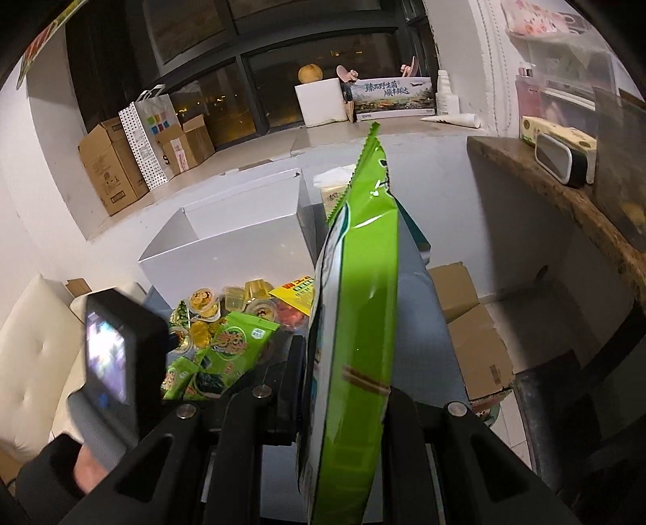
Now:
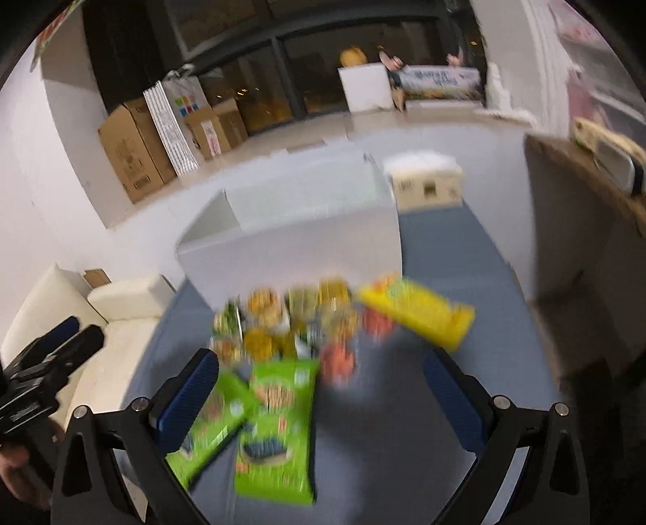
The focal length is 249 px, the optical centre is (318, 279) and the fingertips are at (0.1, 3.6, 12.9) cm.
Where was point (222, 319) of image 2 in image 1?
[176, 315]
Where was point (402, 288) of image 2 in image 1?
[308, 283]
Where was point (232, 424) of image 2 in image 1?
[182, 383]
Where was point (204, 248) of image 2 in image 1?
[160, 256]
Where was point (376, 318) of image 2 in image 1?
[286, 308]
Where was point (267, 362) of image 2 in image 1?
[206, 345]
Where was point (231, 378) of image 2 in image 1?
[181, 359]
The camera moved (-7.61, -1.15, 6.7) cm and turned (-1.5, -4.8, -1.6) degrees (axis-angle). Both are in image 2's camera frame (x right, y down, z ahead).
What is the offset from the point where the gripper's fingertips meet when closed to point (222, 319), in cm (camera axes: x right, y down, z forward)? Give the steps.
In image 1: (176, 315)
Lens distortion: too large to triangulate
Depth by eye ≈ 30.5 cm
Right of the camera ≈ -12.5 cm
Down from the camera ≈ 5.2 cm
From the fingertips = (right, down, depth) - fingertips = (-12.5, 5.2, 30.5) - (0.1, 3.6, 12.9) = (-12.6, 1.6, 17.6) cm
Is that point where the fingertips would close? no
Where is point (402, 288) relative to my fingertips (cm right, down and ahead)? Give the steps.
In image 1: (308, 283)
Lens distortion: small
Without the rotation = (308, 283) rotated by (1.5, 4.8, 1.6) degrees = (329, 276)
Shift in x = 329 - 402 = -73 px
Pixels from centre = 329 - 318 = 11 px
Depth = (focal length × move right - pixels from centre × move ahead) / shift = (249 × (-7.61) - 11 × 6.7) / (-73) = (-1894.89 - 73.7) / (-73) = -1968.59 / (-73) = 27.0 cm
Right of the camera ≈ 9.5 cm
Down from the camera ≈ 1.1 cm
From the fingertips = (right, down, depth) - fingertips = (9.5, 1.1, 27.0) - (0.1, 3.6, 12.9) = (9.4, -2.5, 14.1) cm
Is that point where the fingertips would close? no
